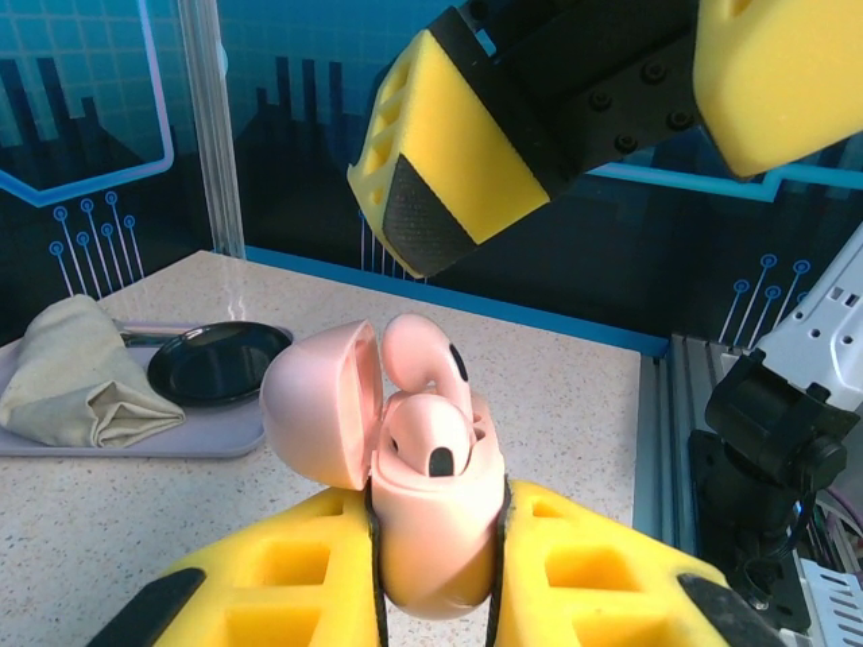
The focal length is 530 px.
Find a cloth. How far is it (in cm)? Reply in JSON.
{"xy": [78, 391], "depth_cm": 46.0}
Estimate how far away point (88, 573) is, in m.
0.374
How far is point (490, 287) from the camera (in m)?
0.792
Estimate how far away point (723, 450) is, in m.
0.429
